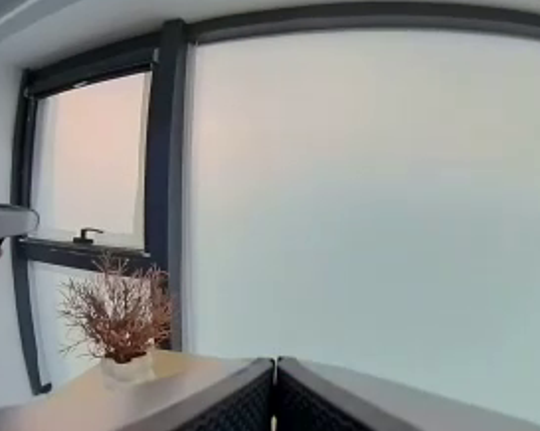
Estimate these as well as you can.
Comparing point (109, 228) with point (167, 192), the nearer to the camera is point (167, 192).
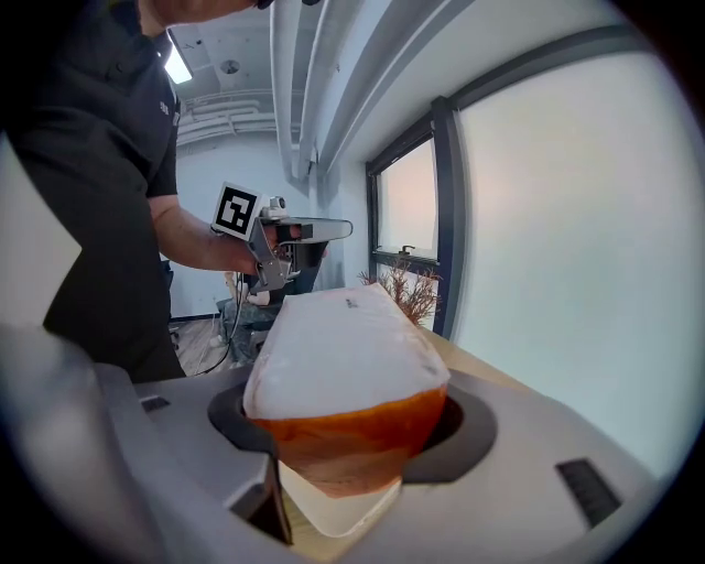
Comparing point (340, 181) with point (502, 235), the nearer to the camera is point (502, 235).
